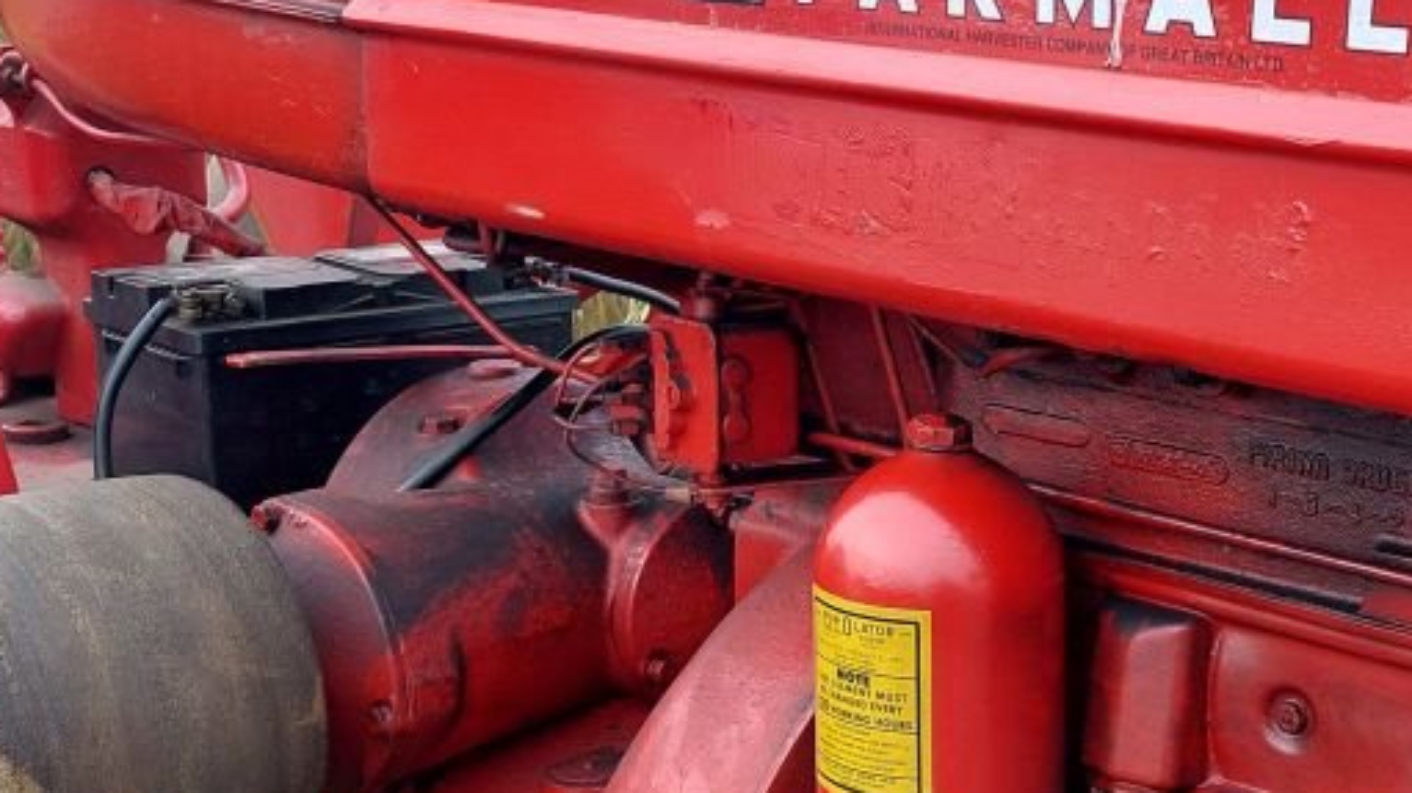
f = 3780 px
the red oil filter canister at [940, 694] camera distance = 1.6 m.
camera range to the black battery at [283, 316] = 2.1 m.
